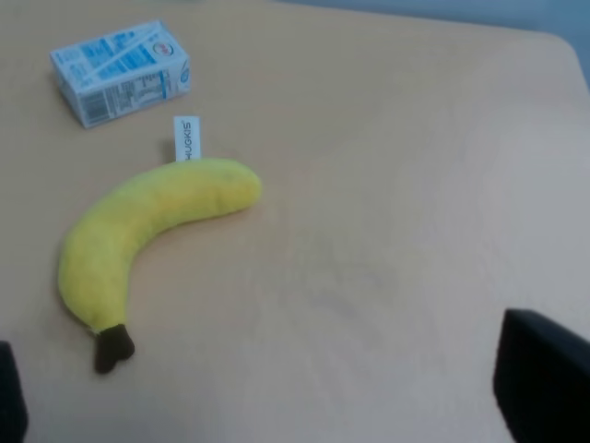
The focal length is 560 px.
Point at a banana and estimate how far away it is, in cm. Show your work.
Location: (139, 232)
Edges: (79, 319), (210, 159)
Size in pixels = √((210 − 79)² + (319 − 159)²) = 207 px
Real size ≈ 15.1 cm
Depth = focal length × real size / size in pixels = 560 × 15.1 / 207 = 40.9 cm
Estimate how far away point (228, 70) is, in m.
0.541
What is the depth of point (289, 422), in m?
0.360
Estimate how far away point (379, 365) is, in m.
0.385
